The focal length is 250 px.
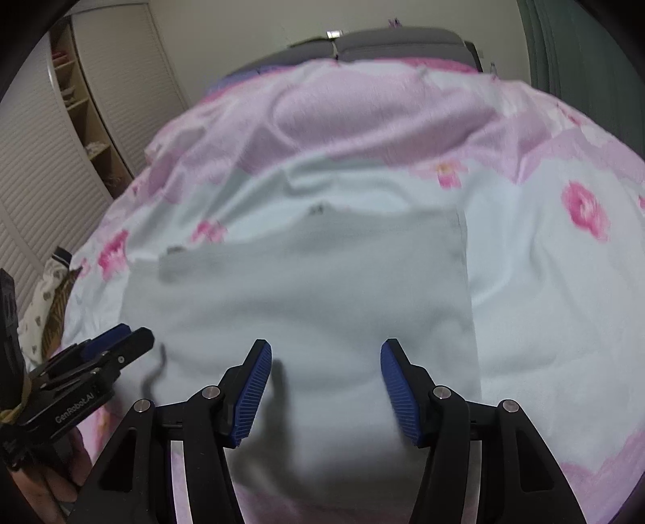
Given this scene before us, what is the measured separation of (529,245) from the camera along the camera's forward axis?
0.137m

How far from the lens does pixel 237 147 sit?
0.230 m

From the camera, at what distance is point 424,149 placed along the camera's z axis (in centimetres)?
20.5

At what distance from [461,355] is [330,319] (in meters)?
0.076

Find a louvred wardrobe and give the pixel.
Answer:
(48, 161)

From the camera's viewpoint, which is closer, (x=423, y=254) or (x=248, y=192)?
(x=423, y=254)

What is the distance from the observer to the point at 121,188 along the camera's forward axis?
122.6cm

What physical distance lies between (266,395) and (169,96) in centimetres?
242.7

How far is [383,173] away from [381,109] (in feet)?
0.236

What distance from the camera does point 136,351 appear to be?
138 millimetres

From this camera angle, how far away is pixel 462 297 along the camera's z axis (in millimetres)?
121

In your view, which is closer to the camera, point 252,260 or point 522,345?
point 522,345

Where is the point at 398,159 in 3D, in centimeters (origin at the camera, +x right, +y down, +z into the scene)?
(6.8, -11.0, 20.6)

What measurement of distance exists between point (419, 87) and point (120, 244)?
0.426 m

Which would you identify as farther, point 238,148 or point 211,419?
point 238,148

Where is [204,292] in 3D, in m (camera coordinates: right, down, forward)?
(-0.102, 0.013, 0.191)

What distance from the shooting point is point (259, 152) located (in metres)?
0.223

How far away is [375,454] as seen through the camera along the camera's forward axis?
0.315ft
